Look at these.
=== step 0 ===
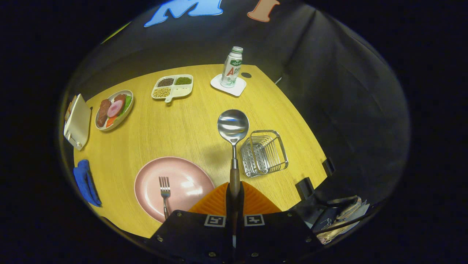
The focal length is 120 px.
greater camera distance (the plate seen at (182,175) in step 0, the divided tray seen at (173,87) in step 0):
the divided tray
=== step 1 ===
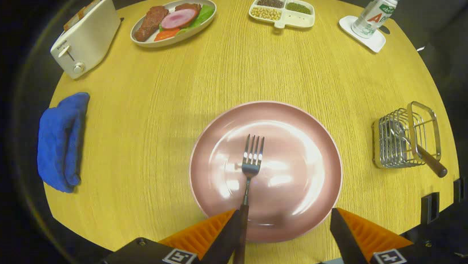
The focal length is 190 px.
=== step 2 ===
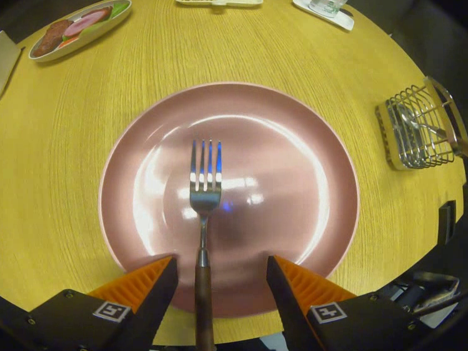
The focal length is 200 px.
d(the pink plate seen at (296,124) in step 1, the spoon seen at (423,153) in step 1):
7 inches
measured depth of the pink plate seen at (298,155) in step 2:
7 inches
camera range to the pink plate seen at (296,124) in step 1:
10 inches
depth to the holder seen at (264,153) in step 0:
13 inches
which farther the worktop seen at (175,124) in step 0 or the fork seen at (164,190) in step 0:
the worktop
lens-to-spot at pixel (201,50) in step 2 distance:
8 inches
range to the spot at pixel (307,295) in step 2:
3 inches
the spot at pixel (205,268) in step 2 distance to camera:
5 inches
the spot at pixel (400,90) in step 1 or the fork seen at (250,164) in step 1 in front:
the fork seen at (250,164) in step 1
